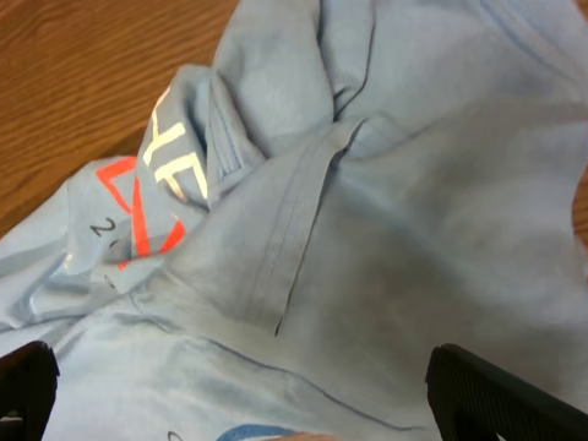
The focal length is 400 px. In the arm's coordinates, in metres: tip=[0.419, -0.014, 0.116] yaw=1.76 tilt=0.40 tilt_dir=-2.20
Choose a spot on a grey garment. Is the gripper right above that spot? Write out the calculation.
Grey garment: pixel (360, 161)
Going straight down, the gripper lands at: (299, 267)
Gap right in the image: about 0.025 m
Gap up in the image: about 0.049 m
Image right, in the arm's axes = (cos(yaw), sin(yaw)) = (cos(1.76), sin(1.76)) = (-0.188, 0.982)
Image up, in the arm's axes = (-sin(yaw), cos(yaw)) = (-0.982, -0.188)
Move = gap right * image right + gap up * image up = 0.025 * (-0.188, 0.982) + 0.049 * (-0.982, -0.188) = (-0.053, 0.015) m
Target = tip + move = (0.419, -0.014) + (-0.053, 0.015) = (0.366, 0.001) m
Length of the move = sqrt((-0.053)^2 + 0.015^2) = 0.055 m
Lined up (within 0.02 m)? 0.055 >= 0.02, so no
